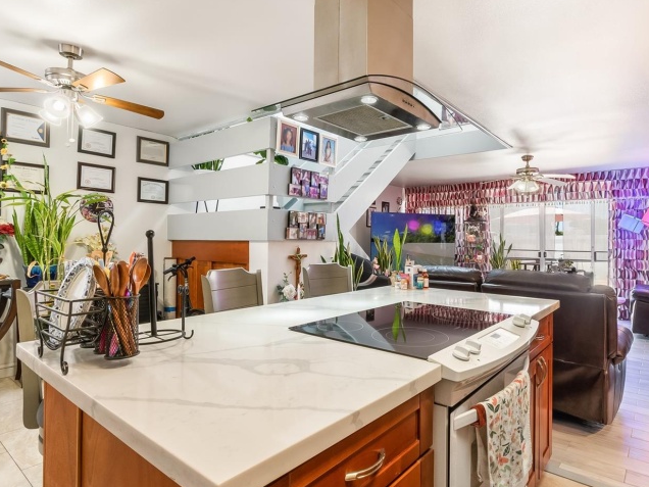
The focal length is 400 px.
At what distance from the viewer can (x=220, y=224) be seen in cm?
416

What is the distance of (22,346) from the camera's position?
1.22 metres

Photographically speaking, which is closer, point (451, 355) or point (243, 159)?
point (451, 355)

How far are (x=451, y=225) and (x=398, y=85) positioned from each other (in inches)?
221

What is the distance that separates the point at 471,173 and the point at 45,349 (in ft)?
20.2

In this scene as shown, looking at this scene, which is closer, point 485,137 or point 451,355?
point 451,355

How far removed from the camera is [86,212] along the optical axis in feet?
5.14

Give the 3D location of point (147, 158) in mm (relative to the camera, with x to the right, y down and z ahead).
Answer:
(-1959, -944, 4577)

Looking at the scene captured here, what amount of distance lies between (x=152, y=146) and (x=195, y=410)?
439cm

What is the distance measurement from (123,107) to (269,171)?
1.24 metres

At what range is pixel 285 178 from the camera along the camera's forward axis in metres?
3.76

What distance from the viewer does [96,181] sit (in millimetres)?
4195

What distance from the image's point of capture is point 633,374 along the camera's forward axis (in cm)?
349

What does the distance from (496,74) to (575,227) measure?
507cm

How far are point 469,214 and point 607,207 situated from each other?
7.10 feet

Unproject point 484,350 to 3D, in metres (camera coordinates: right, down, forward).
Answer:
(0.49, 0.33, 1.18)

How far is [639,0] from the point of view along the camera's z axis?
5.93 ft

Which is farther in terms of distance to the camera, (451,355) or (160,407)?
(451,355)

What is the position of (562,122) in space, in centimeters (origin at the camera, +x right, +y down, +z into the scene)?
(223, -114, 360)

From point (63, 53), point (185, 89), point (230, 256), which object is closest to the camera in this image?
point (63, 53)

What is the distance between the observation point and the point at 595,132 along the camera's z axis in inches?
153

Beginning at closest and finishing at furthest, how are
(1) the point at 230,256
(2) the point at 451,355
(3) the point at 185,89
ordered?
(2) the point at 451,355, (3) the point at 185,89, (1) the point at 230,256

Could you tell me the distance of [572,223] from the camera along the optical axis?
21.7ft
